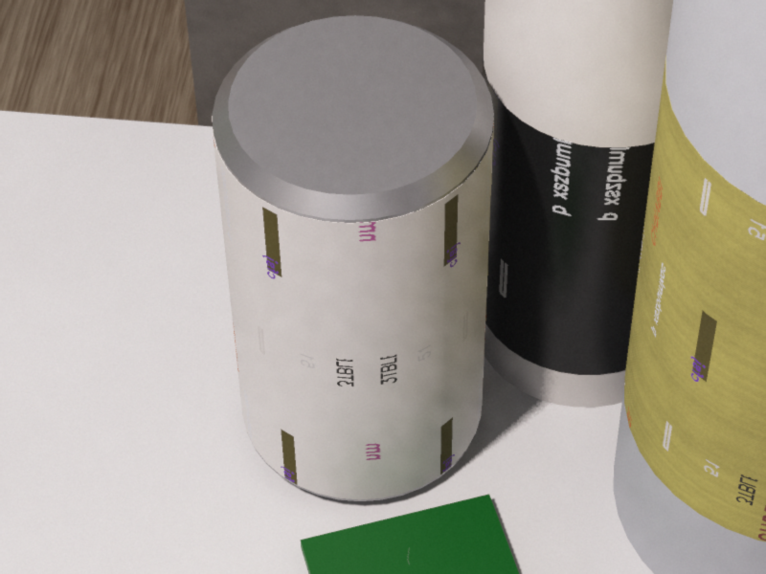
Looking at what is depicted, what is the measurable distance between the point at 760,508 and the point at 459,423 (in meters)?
0.090

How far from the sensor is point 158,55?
6.487 ft

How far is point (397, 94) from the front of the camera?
500 millimetres

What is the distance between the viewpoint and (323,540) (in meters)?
0.561

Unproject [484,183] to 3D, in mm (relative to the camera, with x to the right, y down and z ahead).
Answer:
(24, -24, 502)

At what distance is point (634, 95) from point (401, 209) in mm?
63

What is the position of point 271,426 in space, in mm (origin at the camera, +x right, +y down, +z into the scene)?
(-29, 36, 558)

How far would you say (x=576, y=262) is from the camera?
545 mm

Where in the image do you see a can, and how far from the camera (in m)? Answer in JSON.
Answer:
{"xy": [357, 251], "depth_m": 0.489}

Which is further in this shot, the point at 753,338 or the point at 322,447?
the point at 322,447

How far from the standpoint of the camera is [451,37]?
3.596 ft

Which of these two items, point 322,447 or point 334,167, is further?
point 322,447

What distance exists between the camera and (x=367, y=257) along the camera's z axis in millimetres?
491

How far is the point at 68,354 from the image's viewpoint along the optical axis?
606mm

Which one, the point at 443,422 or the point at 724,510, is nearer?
the point at 724,510

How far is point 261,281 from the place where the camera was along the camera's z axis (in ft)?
1.676

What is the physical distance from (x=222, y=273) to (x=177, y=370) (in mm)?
37

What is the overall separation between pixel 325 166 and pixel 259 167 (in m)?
0.015
